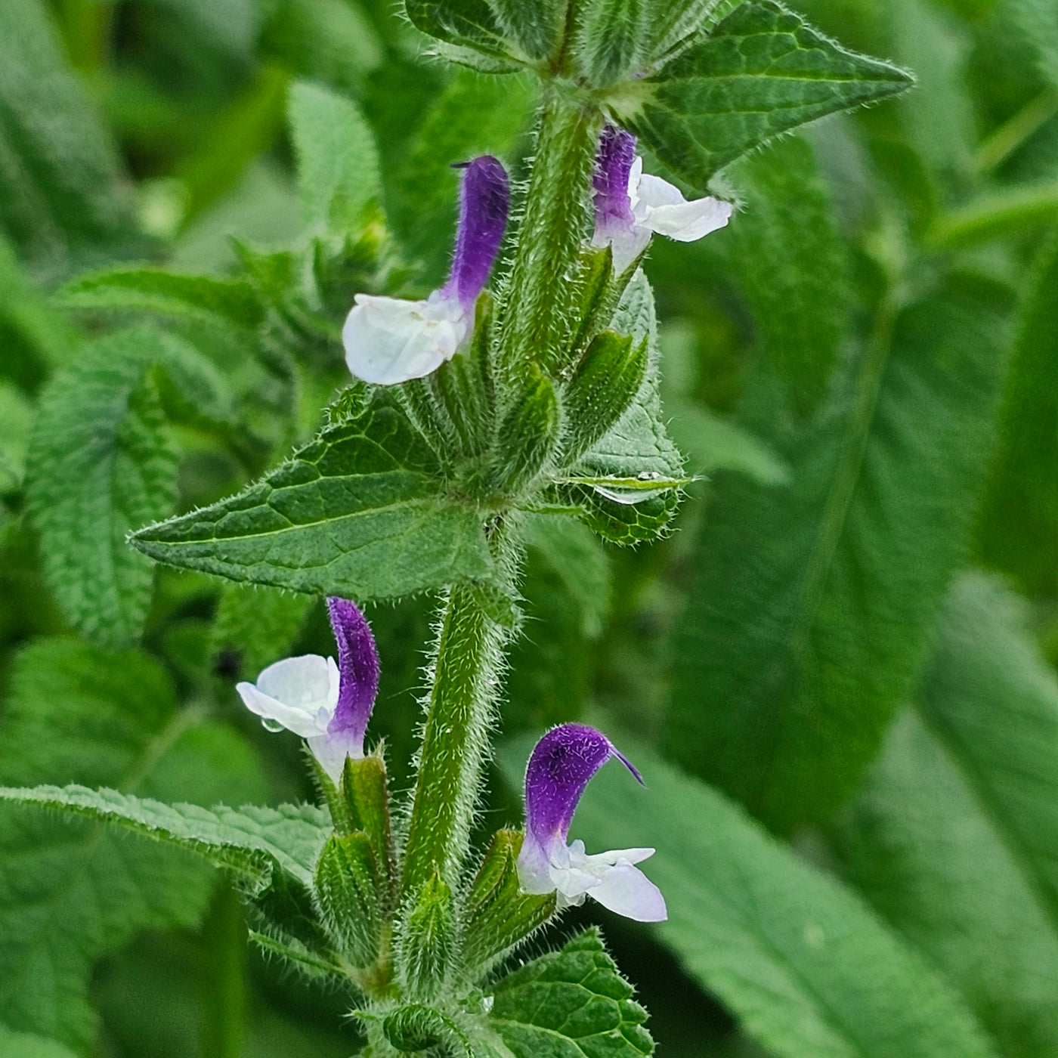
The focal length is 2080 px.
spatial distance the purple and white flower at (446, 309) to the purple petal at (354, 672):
0.03 m
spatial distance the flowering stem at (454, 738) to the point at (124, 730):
0.06 m
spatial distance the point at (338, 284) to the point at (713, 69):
0.05 m
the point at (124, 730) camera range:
0.18 m
